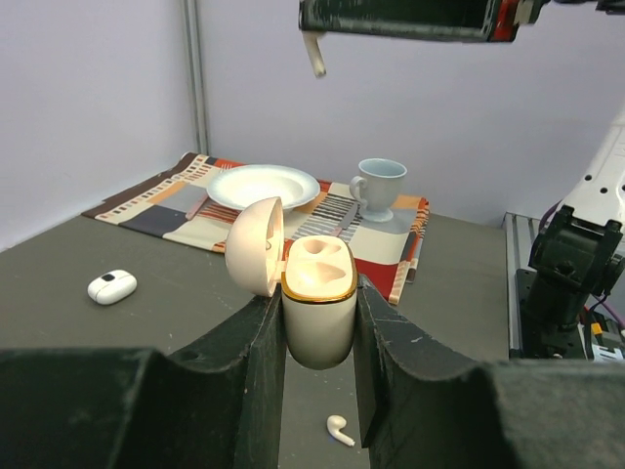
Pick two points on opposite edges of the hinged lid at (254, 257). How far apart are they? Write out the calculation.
Physical size: about 2.7 cm
Edge pixels: (254, 203), (254, 293)
Apparent size = 293 - 203 = 90 px
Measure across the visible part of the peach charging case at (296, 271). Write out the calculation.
Physical size: about 5.1 cm
Edge pixels: (247, 207), (352, 342)
Apparent size = sqrt((352 - 247)^2 + (342 - 207)^2) = 171 px
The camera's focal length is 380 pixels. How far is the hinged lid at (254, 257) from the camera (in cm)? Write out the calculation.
Distance = focal length * physical size / apparent size = 380 * 2.7 / 90 = 11.4 cm
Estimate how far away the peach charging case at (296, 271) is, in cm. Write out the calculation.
Distance = focal length * physical size / apparent size = 380 * 5.1 / 171 = 11.3 cm
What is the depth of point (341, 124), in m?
0.802
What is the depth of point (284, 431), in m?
0.354
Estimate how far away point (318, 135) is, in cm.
83.1
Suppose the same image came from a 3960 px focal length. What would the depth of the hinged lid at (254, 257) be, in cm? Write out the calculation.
Distance = focal length * physical size / apparent size = 3960 * 2.7 / 90 = 118.8 cm
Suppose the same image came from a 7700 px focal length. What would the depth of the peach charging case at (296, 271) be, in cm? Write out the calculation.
Distance = focal length * physical size / apparent size = 7700 * 5.1 / 171 = 229.6 cm
